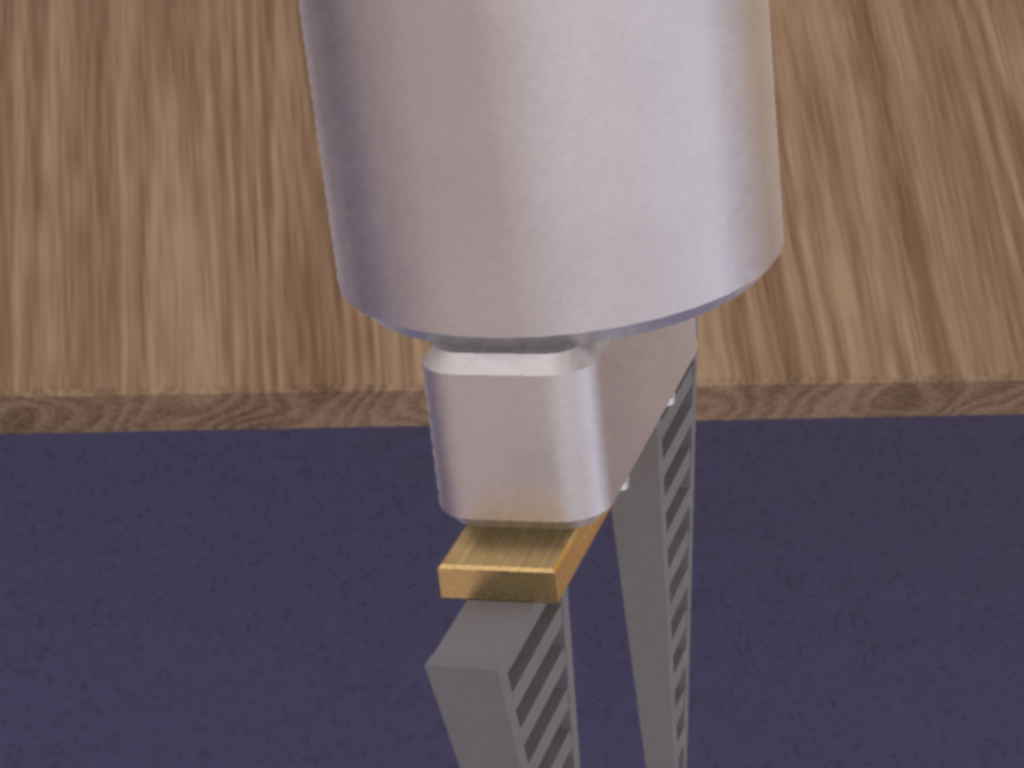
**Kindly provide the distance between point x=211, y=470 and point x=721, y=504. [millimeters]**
Estimated: 346 millimetres.

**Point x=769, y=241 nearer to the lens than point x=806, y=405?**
Yes

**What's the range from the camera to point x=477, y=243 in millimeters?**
345 millimetres, roughly.

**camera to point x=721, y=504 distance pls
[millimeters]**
Approximately 1592 millimetres.

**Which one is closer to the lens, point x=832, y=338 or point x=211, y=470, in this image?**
Point x=832, y=338 is closest.

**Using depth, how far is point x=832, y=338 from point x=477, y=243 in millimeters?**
I get 472 millimetres.

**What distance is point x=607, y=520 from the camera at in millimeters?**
That's 1572 millimetres.

